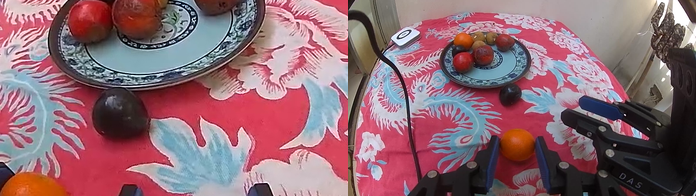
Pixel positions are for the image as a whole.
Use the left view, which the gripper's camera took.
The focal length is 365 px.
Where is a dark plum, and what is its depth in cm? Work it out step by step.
Location: (121, 113)
Edges: (92, 114), (148, 114)
Size in the image = 148 - 92 = 56 px
Actual size: about 2.9 cm
Distance = focal length * actual size / size in the image = 365 * 2.9 / 56 = 18.9 cm
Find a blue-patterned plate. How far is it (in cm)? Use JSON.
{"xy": [227, 40], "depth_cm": 22.5}
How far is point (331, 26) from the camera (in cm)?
23.3
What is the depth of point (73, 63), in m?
0.221
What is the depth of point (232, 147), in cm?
17.8
